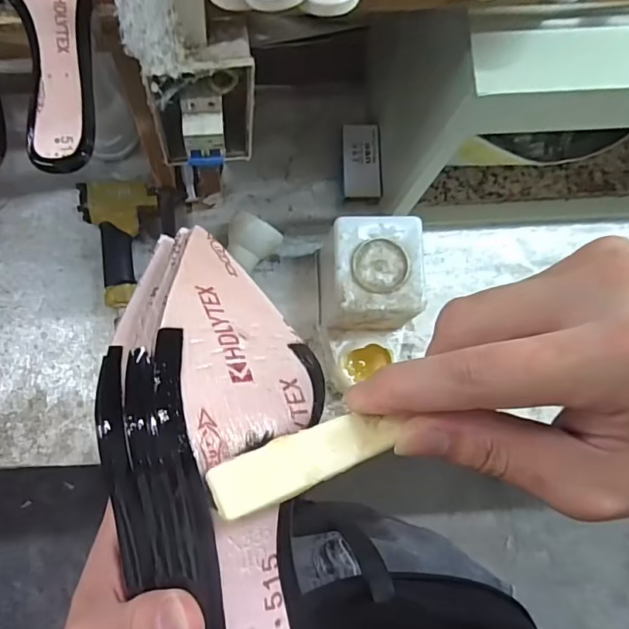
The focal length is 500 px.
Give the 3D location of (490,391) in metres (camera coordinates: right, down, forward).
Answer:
(0.052, 0.025, 0.163)

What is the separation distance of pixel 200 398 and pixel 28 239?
0.604 meters

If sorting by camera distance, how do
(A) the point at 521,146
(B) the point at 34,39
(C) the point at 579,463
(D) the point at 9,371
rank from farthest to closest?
(A) the point at 521,146, (D) the point at 9,371, (B) the point at 34,39, (C) the point at 579,463

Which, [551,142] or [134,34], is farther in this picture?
[551,142]

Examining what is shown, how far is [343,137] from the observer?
715mm

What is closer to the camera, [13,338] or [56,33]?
[56,33]

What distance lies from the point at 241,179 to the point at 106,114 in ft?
0.630

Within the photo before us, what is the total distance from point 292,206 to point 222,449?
57.1 cm

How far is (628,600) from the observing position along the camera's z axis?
4.300 feet

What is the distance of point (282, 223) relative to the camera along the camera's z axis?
0.702 m

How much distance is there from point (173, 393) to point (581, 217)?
72.0 cm

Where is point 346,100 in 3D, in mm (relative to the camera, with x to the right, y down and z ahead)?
(34, -296, 749)

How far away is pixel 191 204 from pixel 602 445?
0.616 meters

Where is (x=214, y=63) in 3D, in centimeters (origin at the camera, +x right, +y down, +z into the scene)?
(-8.3, -19.4, 40.2)

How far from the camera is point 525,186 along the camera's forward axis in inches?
28.95

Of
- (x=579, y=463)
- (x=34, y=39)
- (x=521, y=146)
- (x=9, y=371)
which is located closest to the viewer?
(x=579, y=463)

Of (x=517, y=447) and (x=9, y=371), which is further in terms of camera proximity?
(x=9, y=371)

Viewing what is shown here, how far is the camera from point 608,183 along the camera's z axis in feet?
2.476

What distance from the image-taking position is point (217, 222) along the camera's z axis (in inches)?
26.59

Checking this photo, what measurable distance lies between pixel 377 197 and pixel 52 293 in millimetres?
463

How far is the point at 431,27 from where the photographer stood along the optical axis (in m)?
0.556

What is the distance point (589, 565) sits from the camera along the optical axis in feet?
4.288

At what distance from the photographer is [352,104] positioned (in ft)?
2.463
